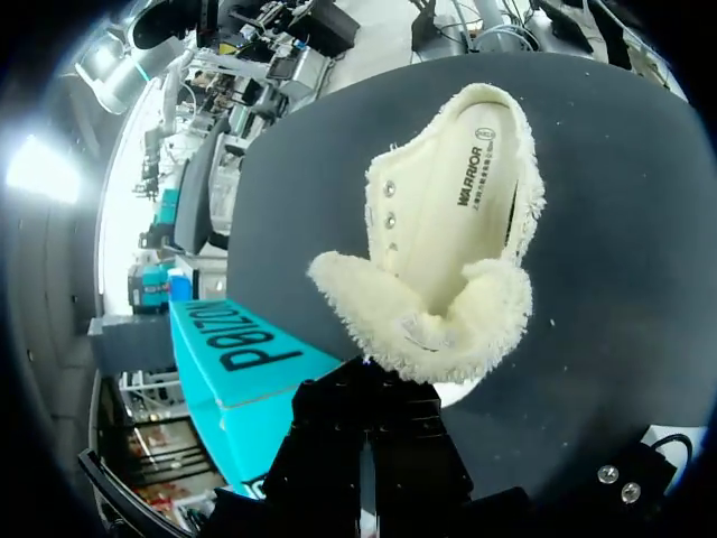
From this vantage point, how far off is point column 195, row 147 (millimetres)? roughly 3143 mm
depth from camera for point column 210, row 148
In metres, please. roughly 0.887 m
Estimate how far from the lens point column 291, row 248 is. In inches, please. roughly 13.3 in
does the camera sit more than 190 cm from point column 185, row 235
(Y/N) N
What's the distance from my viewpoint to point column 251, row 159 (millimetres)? roughly 467 mm
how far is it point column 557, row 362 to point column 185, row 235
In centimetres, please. roughly 156.6 cm
